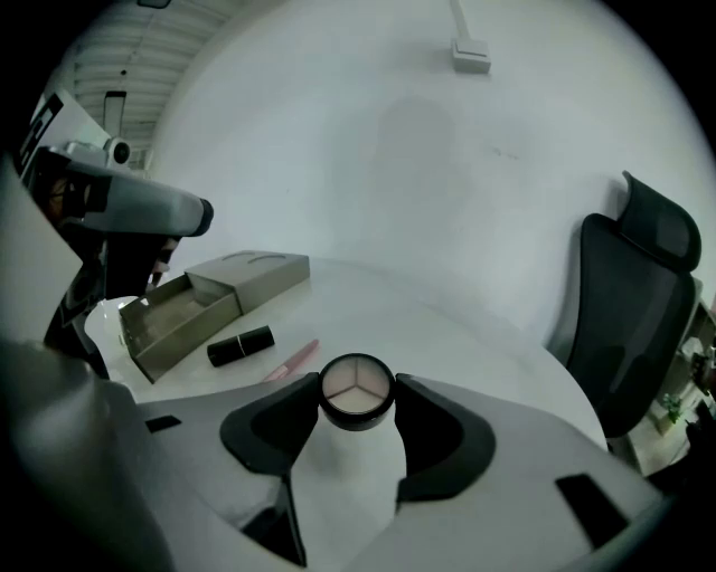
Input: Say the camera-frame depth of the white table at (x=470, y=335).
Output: The depth is 21.6 centimetres.
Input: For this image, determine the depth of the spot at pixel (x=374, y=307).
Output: The depth is 27.9 centimetres.
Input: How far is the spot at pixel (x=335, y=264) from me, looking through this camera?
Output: 48.6 centimetres or so.
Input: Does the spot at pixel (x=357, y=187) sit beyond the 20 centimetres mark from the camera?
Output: Yes.
